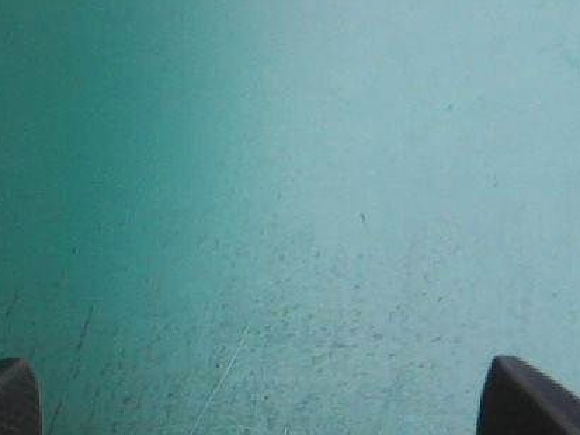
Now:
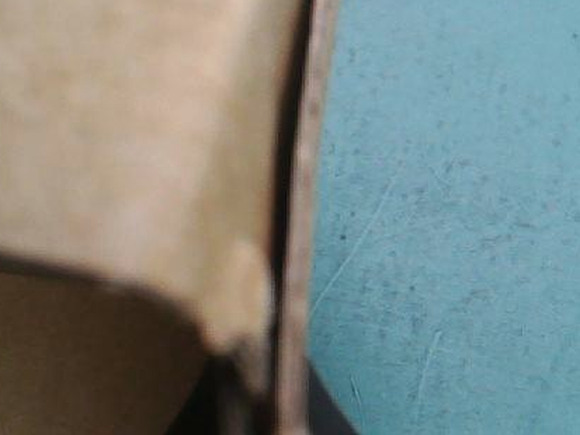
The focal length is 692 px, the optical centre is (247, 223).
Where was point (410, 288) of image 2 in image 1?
[265, 397]
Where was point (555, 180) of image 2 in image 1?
[358, 312]
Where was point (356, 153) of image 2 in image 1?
[223, 307]
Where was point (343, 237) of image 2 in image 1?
[217, 365]
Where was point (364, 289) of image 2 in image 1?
[233, 401]
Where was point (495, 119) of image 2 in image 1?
[314, 275]
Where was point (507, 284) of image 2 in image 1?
[331, 388]
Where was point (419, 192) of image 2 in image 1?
[267, 329]
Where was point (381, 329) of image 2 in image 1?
[246, 428]
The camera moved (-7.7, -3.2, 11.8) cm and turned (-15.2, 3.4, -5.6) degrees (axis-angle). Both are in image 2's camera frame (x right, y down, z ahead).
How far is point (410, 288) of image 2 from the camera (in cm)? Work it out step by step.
Same point in image 1: (265, 397)
Lens distortion: small
Corrected for the turn = (265, 397) rotated by (15.2, -3.4, 5.6) degrees = (216, 209)
Parallax in x = 216 - 410 = -194 px
Pixels from centre = 216 - 247 = -31 px
Depth = (focal length × move right - pixels from centre × move ahead) / parallax = (692 × (-7.7) - (-31) × 11.8) / (-194) = (-5328.4 - (-365.8)) / (-194) = -4962.6 / (-194) = 25.6 cm
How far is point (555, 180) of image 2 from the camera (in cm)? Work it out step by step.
Same point in image 1: (358, 312)
Lens distortion: small
Corrected for the turn = (358, 312) rotated by (15.2, -3.4, 5.6) degrees = (316, 136)
Parallax in x = 316 - 555 = -239 px
Pixels from centre = 316 - 247 = 69 px
Depth = (focal length × move right - pixels from centre × move ahead) / parallax = (692 × (-7.7) - 69 × 11.8) / (-239) = (-5328.4 - 814.2) / (-239) = -6142.6 / (-239) = 25.7 cm
